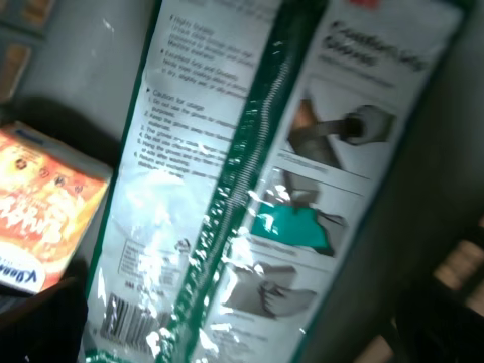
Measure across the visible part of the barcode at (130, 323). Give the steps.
Actual span ≈ 3.0 cm
Opposite edges: (104, 315), (152, 331)
Span in the image = sqrt((152 - 104)^2 + (331 - 315)^2) = 51 px
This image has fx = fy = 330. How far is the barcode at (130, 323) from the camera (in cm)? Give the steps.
Depth = focal length * actual span / span in the image = 330 * 3.0 / 51 = 19.4 cm
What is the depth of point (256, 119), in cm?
16.7
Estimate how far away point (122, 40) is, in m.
0.156
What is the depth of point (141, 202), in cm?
17.5
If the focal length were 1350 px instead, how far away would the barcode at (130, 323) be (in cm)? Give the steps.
Depth = focal length * actual span / span in the image = 1350 * 3.0 / 51 = 79.4 cm
